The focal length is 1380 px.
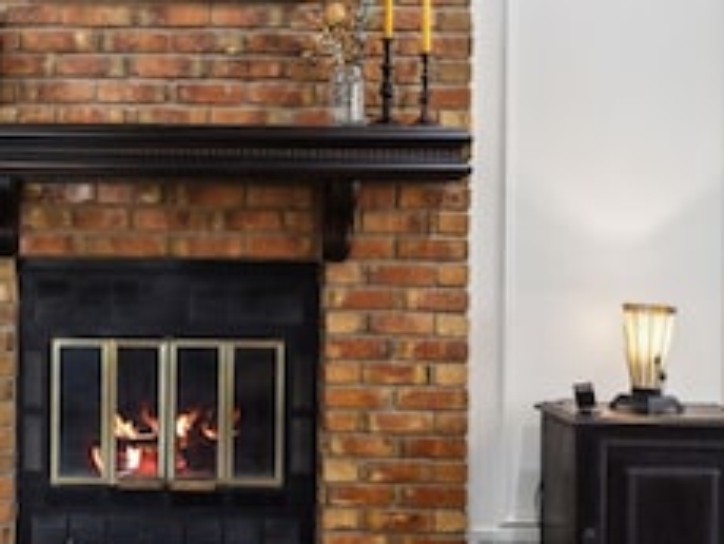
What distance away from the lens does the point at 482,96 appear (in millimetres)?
3904

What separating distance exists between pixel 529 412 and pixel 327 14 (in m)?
1.23

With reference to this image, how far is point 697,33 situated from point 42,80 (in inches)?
71.4

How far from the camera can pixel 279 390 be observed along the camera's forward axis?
3841 mm

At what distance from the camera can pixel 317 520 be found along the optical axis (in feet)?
12.6

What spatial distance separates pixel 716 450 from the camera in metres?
3.62

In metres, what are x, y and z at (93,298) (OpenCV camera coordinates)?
(-0.74, 0.08, 3.75)

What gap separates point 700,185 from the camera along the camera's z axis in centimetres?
402

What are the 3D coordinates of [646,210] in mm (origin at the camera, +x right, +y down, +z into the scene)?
(773, -173, 3998)

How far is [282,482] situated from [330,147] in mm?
963

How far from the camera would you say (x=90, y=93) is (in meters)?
3.69

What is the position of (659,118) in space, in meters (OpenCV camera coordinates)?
(0.81, -0.43, 3.99)

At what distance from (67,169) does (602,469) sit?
1.53m

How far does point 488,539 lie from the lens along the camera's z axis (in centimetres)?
393

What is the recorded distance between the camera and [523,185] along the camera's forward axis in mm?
3941

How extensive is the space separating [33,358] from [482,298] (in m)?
1.26

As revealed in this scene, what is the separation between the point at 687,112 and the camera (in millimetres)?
4006

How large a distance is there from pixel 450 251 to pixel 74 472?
1.20m
